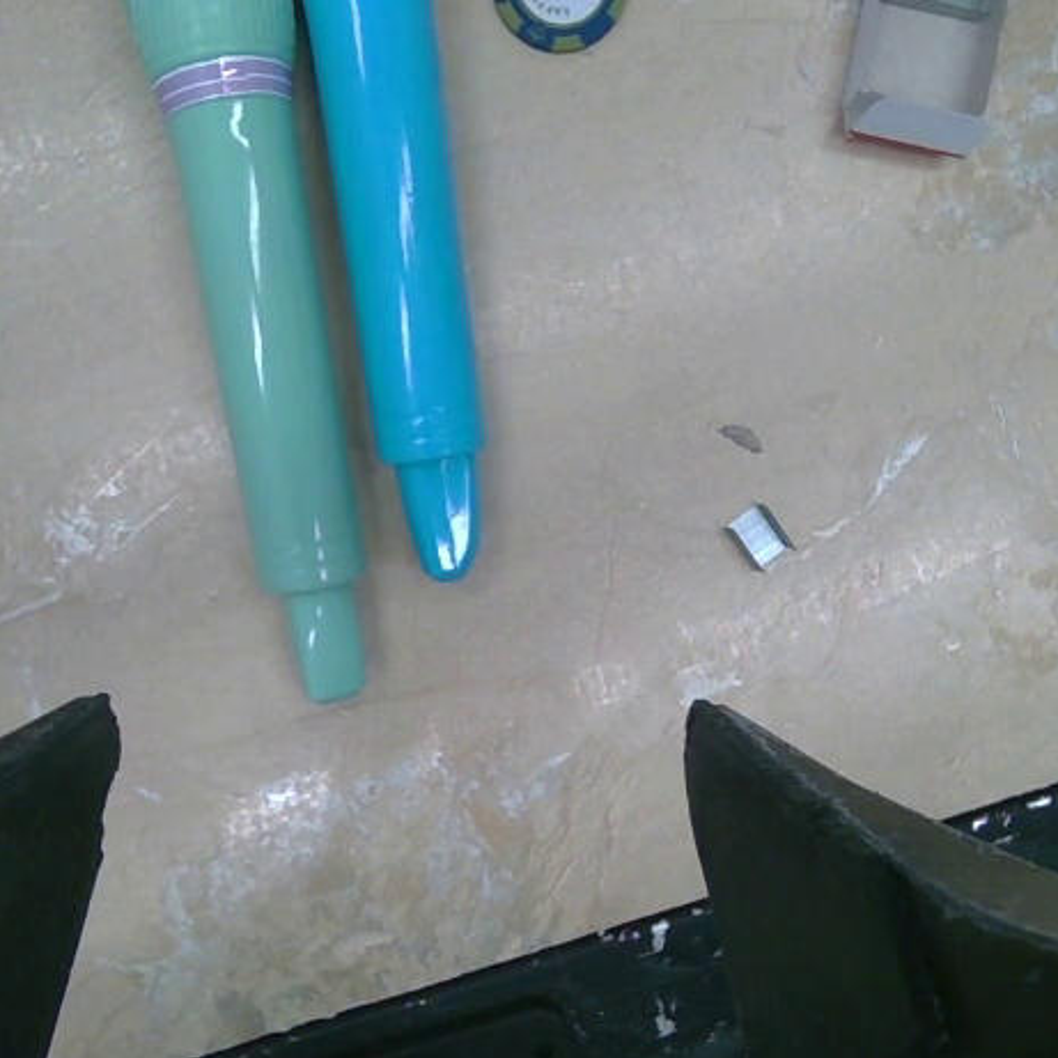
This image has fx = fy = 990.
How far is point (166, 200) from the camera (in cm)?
28.9
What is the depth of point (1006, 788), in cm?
32.0
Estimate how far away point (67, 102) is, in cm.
28.5
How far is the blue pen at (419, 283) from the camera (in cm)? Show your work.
Actual size ≈ 3.0 cm
Opposite edges: (354, 294), (462, 276)
Size in the image = √((462 − 354)² + (294 − 276)²) = 109 px
Distance = focal length × actual size / size in the image = 990 × 3.0 / 109 = 27.2 cm
